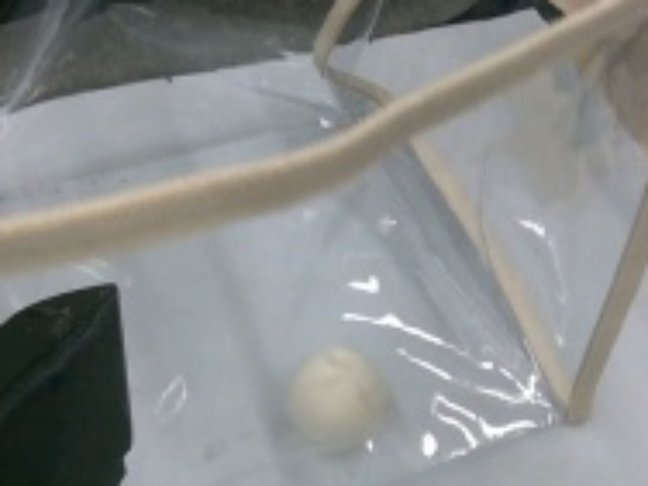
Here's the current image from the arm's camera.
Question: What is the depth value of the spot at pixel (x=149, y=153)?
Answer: 0.405 m

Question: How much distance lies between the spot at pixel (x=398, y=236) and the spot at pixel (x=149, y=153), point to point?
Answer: 0.139 m

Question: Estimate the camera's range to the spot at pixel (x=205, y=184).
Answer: 0.122 m

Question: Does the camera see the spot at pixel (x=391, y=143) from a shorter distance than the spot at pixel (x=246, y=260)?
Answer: yep

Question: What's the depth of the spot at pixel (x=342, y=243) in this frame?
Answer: 0.379 m

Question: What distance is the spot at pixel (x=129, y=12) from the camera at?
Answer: 0.340 m

